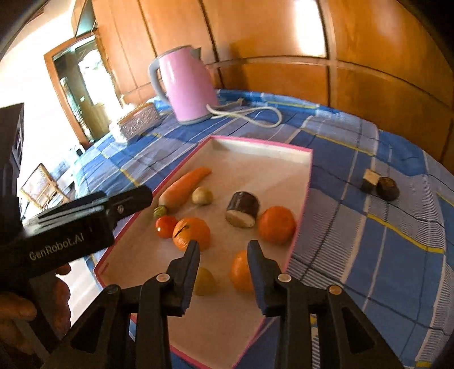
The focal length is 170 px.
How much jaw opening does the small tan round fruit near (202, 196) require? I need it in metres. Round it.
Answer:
0.03 m
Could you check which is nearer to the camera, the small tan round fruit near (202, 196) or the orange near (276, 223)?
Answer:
the orange
